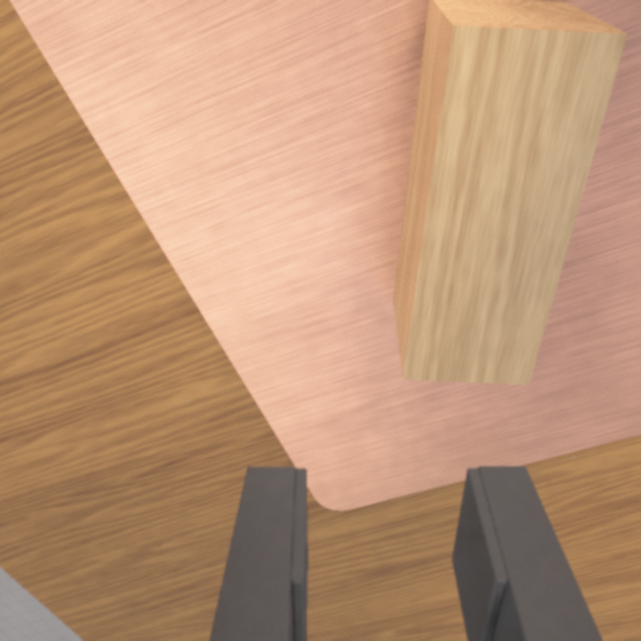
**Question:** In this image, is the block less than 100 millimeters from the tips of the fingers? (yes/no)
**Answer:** no

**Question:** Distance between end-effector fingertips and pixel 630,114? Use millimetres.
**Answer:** 242 millimeters

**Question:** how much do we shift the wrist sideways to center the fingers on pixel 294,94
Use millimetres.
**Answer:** left 21 millimeters

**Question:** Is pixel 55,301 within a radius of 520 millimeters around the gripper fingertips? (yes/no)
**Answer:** yes

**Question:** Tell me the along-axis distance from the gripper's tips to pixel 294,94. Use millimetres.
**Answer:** 212 millimeters

